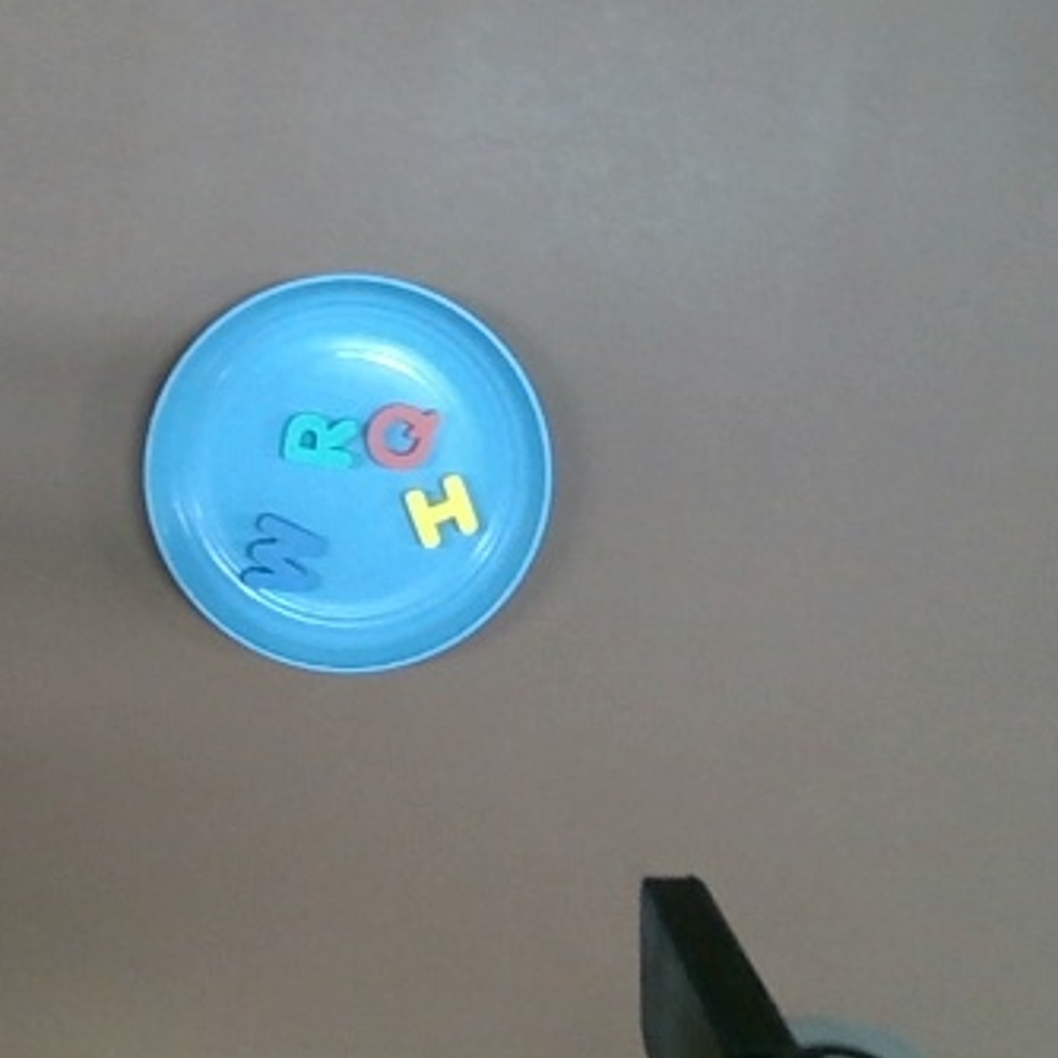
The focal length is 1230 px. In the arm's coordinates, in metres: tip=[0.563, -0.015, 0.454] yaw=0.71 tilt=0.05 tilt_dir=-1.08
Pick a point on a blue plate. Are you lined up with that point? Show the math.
Blue plate: pixel (346, 438)
Spot straight below the gripper: (344, 420)
Gap right in the picture ~ 0.001 m
Gap up in the picture ~ -0.009 m
Picture right, in the arm's axes = (cos(yaw), sin(yaw)) = (cos(0.71), sin(0.71)) = (0.758, 0.652)
Picture up, in the arm's axes = (-sin(yaw), cos(yaw)) = (-0.652, 0.758)
Move = gap right * picture right + gap up * picture up = 0.001 * (0.758, 0.652) + (-0.009) * (-0.652, 0.758) = (0.007, -0.006) m
Goal = tip + move = (0.563, -0.015) + (0.007, -0.006) = (0.570, -0.021) m
Distance to move = sqrt(0.007**2 + (-0.006)**2) = 0.009 m
Lined up (within 0.02 m)? 0.009 < 0.02, so yes
